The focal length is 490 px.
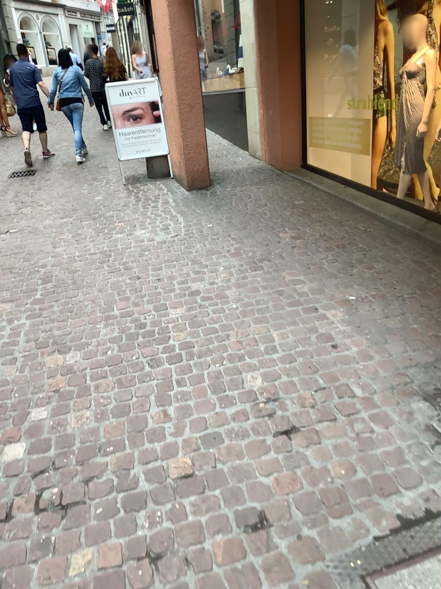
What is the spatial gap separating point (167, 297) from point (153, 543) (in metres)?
1.83

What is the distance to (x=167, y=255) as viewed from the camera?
12.9 feet

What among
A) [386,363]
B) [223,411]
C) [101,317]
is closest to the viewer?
[223,411]

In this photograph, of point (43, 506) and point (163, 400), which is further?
point (163, 400)

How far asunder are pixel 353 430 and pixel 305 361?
1.73 feet

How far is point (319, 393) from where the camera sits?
231cm

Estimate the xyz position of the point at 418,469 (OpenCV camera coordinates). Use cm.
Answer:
(77, 70, 188)

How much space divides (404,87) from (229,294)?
2756 mm

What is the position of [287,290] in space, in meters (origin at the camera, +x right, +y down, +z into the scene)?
(0.45, 0.01, 3.25)

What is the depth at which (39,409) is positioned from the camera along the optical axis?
2373mm

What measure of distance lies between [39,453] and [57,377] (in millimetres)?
556

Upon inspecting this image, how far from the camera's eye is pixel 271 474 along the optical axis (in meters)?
1.90

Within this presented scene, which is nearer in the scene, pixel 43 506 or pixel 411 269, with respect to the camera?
pixel 43 506

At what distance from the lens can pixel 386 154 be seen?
4.79m

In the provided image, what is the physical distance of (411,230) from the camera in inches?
155

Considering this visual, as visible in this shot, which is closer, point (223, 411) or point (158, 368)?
point (223, 411)

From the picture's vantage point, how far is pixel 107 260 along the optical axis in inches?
157

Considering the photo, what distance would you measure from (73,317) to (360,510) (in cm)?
214

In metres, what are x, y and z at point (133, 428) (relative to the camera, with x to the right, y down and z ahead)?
(-0.39, 0.63, 2.20)

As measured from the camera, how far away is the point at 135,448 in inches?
82.1

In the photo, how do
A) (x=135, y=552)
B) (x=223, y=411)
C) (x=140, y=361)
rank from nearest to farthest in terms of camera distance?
(x=135, y=552) < (x=223, y=411) < (x=140, y=361)

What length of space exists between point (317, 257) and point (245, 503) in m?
2.22

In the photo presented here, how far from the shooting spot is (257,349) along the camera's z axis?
2.67m
